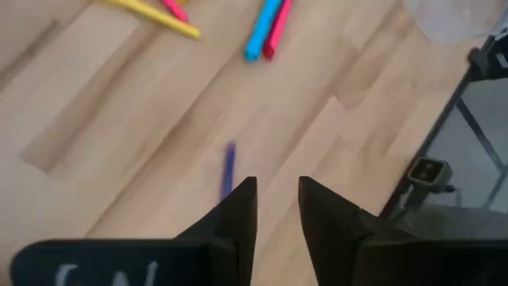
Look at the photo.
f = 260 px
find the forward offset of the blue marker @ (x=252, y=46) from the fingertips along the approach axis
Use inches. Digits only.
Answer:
8.8
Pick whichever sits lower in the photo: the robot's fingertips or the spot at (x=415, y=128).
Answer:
the robot's fingertips
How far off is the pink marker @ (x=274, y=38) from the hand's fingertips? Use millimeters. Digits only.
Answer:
251
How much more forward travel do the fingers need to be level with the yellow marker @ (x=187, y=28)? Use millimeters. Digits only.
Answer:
208
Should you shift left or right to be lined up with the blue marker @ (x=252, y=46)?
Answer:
left
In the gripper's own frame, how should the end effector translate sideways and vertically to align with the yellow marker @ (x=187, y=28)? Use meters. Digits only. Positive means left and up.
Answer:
0.085, 0.080
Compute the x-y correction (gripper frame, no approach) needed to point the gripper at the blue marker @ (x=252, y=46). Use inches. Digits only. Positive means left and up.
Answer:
0.6, 2.4
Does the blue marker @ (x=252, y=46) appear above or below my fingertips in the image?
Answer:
above
